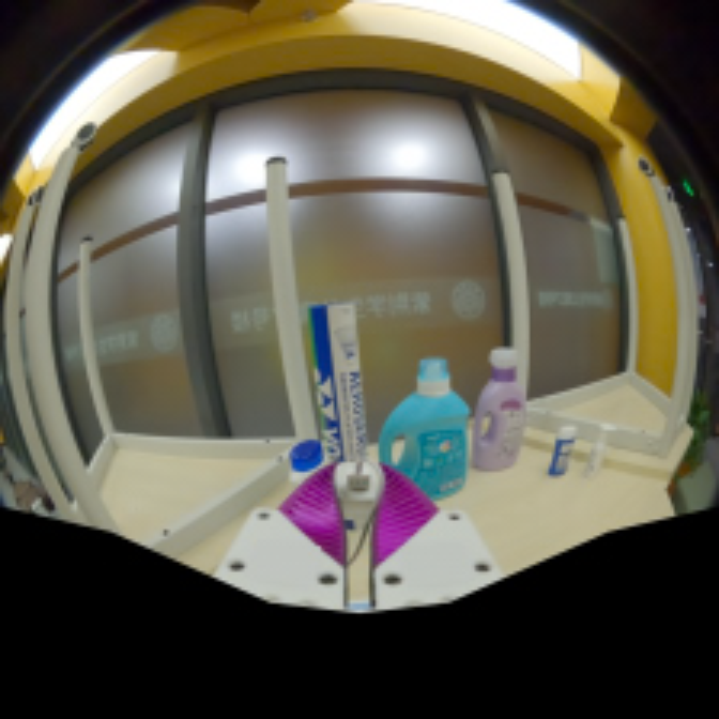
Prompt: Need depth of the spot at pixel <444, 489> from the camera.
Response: 49.5 centimetres

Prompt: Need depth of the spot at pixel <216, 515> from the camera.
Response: 39.5 centimetres

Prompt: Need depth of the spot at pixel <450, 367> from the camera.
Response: 86.9 centimetres

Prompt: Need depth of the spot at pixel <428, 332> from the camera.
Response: 83.8 centimetres

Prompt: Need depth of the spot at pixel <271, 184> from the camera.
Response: 51.2 centimetres

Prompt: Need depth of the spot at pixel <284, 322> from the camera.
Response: 58.6 centimetres

